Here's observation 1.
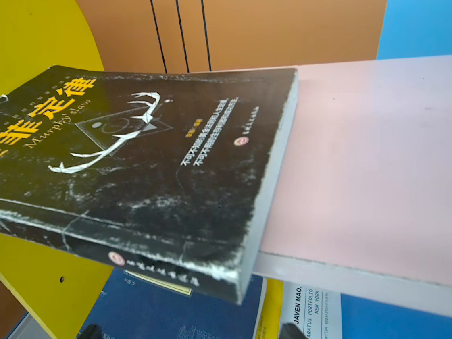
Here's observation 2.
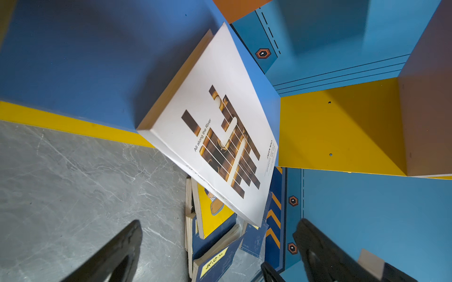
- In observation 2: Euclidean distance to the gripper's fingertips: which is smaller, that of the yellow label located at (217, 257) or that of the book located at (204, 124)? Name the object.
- The book.
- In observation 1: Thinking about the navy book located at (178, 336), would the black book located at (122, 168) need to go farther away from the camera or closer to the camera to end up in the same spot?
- Farther.
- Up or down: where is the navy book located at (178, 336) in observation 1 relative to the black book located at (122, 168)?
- Down.
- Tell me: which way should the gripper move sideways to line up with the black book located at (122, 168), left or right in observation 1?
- Left.
